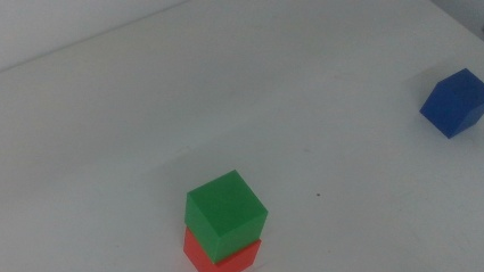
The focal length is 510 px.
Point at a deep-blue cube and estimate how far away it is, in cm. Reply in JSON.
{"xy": [461, 98], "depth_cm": 57.8}
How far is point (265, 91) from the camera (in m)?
0.648
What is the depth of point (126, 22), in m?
0.682
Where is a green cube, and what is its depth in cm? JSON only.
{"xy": [226, 215], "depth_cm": 41.7}
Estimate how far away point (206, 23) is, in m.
0.714
